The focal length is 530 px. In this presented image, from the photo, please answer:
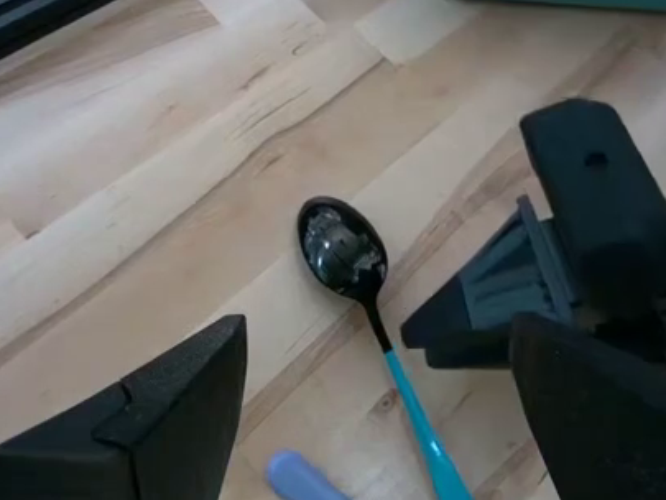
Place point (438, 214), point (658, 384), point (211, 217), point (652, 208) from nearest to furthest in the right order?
point (658, 384), point (652, 208), point (211, 217), point (438, 214)

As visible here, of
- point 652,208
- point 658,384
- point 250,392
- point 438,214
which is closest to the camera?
point 658,384

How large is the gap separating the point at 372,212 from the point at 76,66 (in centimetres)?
18.5

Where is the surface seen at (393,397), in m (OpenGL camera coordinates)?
(0.031, -0.074, -0.271)

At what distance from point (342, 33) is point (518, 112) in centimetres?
12.5

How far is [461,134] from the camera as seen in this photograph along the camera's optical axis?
0.332 metres

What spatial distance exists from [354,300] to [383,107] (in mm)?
124

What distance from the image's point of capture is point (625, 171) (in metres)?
0.146

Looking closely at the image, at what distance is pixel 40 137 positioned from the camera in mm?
278

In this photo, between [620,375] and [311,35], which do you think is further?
[311,35]

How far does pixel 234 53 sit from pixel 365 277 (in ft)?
0.520

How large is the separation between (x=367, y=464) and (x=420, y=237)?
0.406 ft

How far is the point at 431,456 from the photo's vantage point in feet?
0.854

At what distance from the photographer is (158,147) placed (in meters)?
0.289

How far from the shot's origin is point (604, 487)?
0.077m

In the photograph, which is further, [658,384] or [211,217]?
[211,217]

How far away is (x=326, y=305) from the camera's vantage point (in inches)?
11.01

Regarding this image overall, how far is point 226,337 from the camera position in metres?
0.092

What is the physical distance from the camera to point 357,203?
303 mm

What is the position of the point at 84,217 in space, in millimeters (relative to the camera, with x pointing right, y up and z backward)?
(-126, 16, -269)

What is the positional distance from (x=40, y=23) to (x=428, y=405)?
0.964ft

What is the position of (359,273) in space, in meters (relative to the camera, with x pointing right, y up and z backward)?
(0.013, -0.012, -0.273)

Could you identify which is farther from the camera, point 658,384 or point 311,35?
point 311,35
